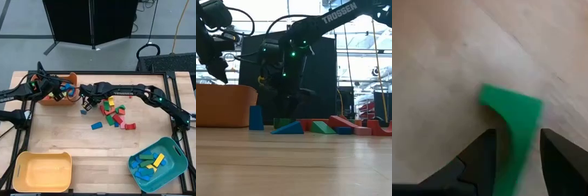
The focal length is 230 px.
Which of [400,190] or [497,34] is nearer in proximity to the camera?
[400,190]

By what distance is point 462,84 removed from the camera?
0.128 m

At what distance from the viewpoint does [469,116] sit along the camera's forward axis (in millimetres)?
128

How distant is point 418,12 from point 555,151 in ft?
0.343

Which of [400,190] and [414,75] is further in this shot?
[414,75]

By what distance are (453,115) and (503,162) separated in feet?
0.127

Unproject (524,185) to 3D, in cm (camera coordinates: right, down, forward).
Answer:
(2.0, 5.1, 12.9)

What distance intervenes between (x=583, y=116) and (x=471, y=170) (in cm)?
8.9

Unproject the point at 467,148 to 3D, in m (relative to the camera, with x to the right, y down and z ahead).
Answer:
(-0.008, 0.018, 0.081)

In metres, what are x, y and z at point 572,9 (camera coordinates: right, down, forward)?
(0.048, -0.051, 0.128)

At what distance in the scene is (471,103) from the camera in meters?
0.128

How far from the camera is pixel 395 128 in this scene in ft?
0.420

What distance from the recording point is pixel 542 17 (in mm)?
128

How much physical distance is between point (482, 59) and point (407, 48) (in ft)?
0.139

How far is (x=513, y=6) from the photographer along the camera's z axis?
5.04 inches

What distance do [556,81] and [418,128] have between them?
83 mm

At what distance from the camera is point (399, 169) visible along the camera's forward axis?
0.421ft

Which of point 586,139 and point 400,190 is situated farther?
point 586,139

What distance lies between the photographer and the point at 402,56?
127 mm

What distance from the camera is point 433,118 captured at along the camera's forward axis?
0.421 ft

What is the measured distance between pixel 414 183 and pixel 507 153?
0.183 ft
